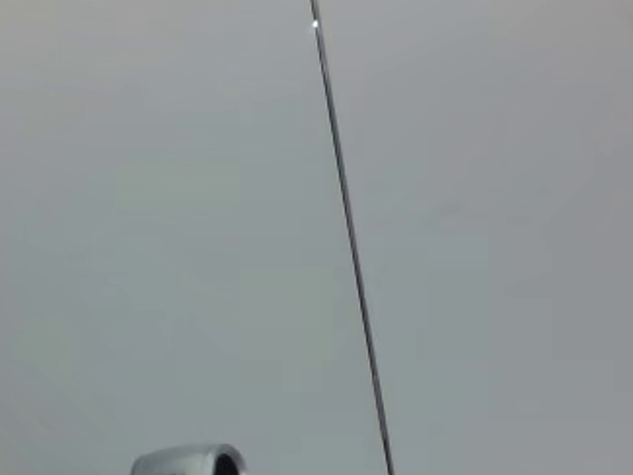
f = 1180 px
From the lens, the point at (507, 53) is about 872 mm away.
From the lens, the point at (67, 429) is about 834 mm away.
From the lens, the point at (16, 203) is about 839 mm away.
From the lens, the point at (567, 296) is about 867 mm away.
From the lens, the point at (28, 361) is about 834 mm away.
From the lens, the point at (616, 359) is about 868 mm away.
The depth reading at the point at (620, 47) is 878 mm.
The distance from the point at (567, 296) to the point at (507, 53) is 181 mm.
